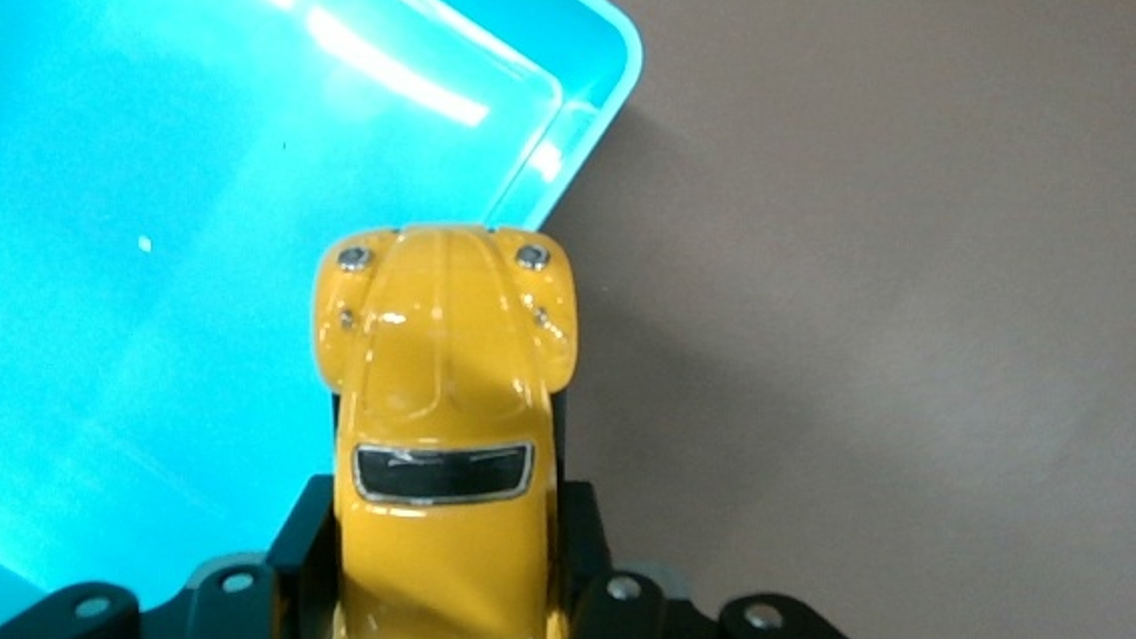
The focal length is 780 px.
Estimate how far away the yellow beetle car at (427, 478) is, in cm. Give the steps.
Physical size ~ 3.8 cm
Edges: (334, 478), (555, 478)
Size in the image = 555 - 334 = 221 px
Distance from the camera = focal length * physical size / size in the image = 780 * 3.8 / 221 = 13.4 cm
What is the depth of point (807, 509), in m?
0.330
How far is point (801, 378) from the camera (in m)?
0.324
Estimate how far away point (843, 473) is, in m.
0.329
